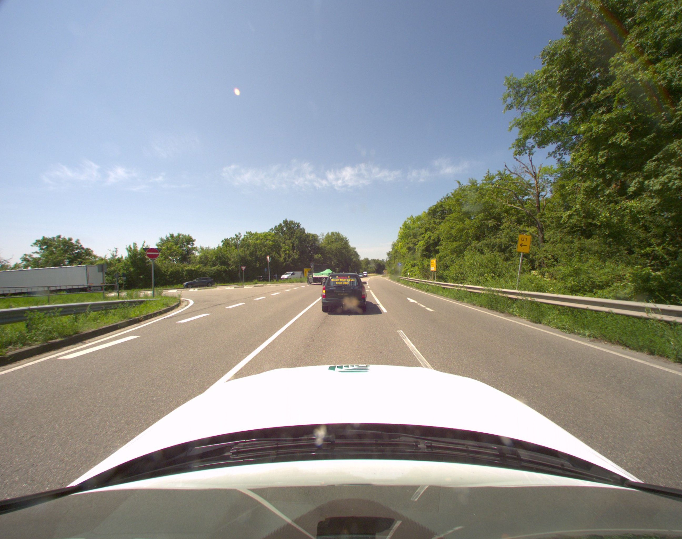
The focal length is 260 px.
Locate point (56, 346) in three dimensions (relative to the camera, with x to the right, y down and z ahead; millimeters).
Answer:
(-6004, 1598, 5288)

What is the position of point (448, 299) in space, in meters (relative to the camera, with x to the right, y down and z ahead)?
(5.32, 1.60, 13.25)

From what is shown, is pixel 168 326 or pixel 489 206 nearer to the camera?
pixel 168 326

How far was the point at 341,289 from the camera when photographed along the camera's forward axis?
28.9 feet

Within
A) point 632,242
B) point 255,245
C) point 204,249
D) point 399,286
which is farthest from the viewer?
point 255,245

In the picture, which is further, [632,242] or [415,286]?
[415,286]

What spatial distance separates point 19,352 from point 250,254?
4860 cm

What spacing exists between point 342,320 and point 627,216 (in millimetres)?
10789

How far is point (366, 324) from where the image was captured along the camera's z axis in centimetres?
715

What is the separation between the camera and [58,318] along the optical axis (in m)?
5.80

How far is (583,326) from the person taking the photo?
6.00 meters

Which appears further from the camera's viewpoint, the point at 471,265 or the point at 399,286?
the point at 399,286

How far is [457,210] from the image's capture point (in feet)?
67.2

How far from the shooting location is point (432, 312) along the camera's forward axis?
29.7 feet

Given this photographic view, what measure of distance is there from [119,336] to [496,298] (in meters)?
11.5

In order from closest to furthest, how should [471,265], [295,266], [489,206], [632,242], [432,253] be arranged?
[632,242], [471,265], [489,206], [432,253], [295,266]

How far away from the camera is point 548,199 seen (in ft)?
52.1

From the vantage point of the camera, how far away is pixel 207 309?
33.9ft

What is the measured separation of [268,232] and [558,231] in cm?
5527

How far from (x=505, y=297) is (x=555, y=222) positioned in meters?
7.37

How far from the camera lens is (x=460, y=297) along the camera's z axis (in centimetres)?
1262

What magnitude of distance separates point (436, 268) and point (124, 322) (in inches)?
783

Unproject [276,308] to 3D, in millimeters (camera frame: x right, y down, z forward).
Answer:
(-2814, 1612, 10345)
